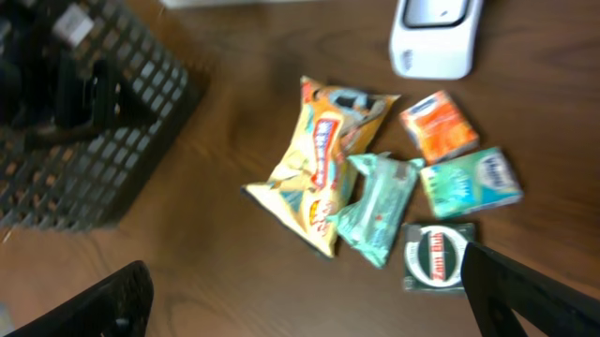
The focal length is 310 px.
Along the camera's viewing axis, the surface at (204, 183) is 49 cm out.
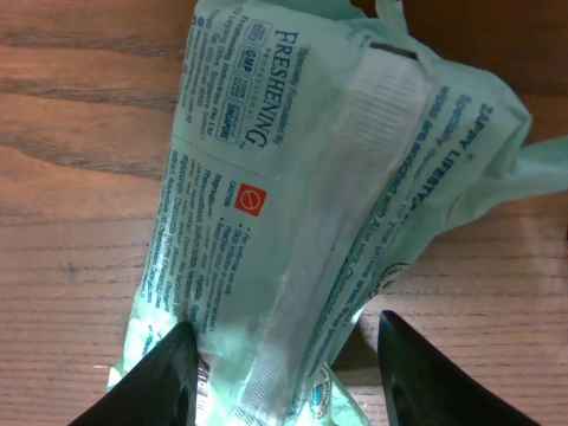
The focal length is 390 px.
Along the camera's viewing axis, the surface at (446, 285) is 11 cm out.
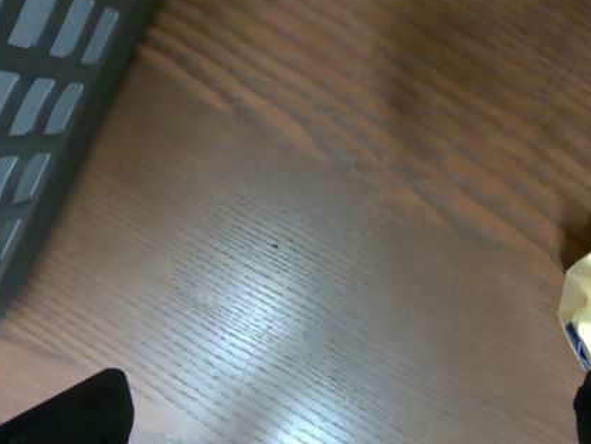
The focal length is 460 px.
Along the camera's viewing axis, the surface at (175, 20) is 26 cm out.
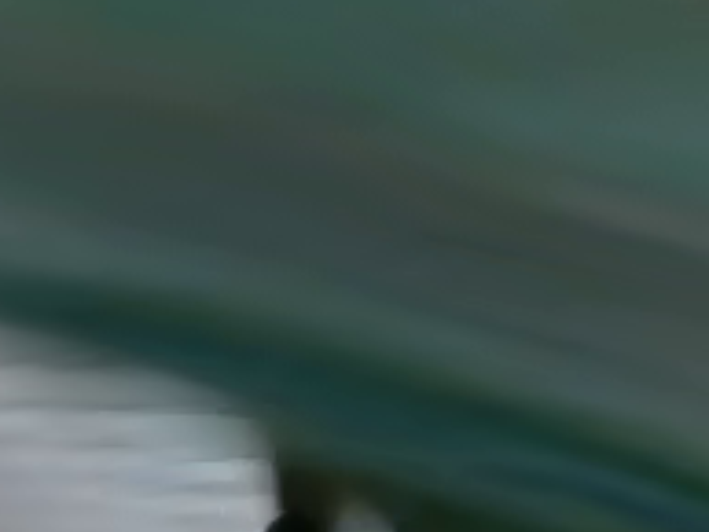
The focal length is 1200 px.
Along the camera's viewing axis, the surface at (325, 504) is 10 cm out.
